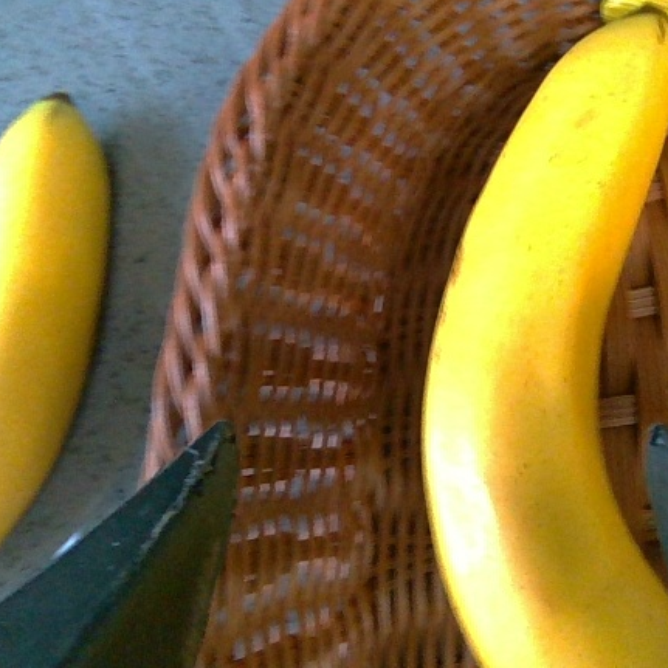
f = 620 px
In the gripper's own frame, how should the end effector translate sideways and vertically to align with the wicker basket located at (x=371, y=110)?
It's 14 mm to the left and 29 mm up.
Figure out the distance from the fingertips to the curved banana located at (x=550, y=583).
That's about 43 mm.
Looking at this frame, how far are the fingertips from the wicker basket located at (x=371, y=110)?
approx 108 mm
